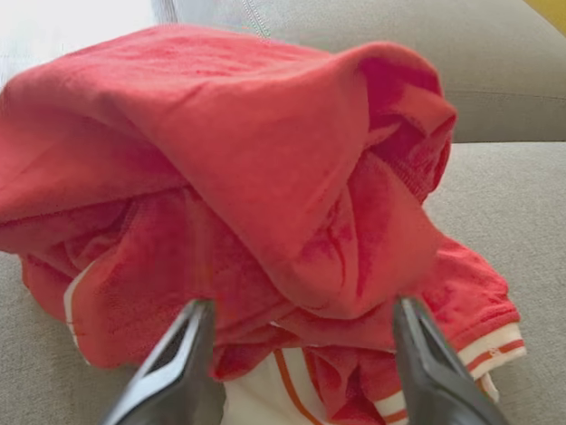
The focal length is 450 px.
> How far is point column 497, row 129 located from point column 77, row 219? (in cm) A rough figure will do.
57 centimeters
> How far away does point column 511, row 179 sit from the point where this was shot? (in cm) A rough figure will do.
39 centimeters
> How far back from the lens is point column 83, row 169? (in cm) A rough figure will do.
16 centimeters
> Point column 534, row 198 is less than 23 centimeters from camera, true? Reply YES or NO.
NO
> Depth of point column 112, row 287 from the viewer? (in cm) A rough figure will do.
16 centimeters
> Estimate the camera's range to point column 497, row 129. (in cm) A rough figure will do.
60 centimeters
